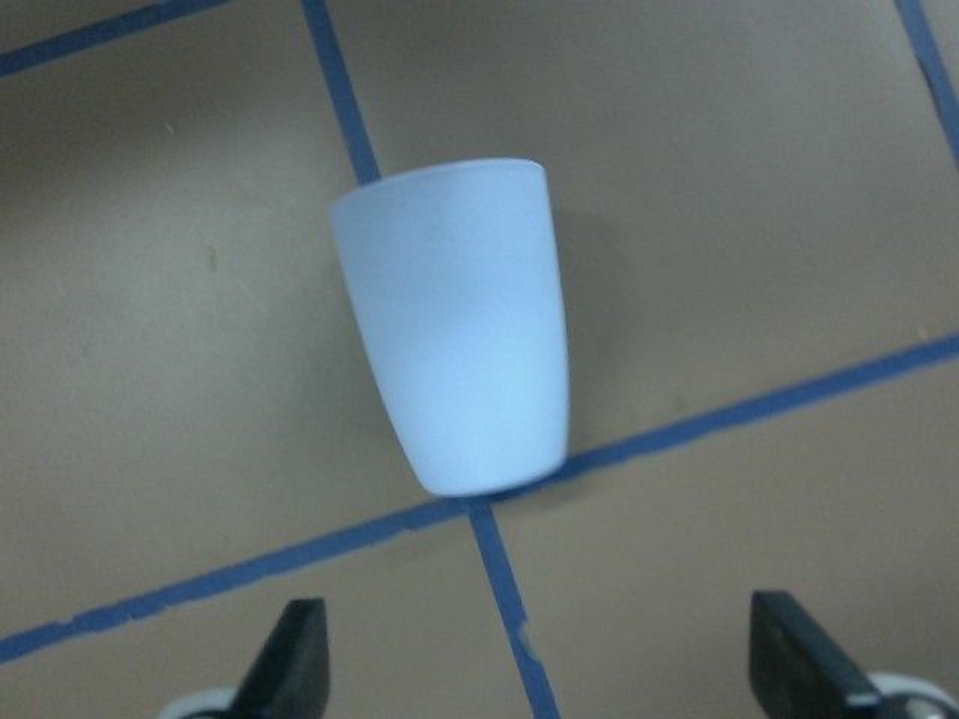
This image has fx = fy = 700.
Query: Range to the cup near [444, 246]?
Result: ~218 millimetres.
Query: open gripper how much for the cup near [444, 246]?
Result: ~68 millimetres.
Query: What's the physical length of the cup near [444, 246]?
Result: ~107 millimetres.
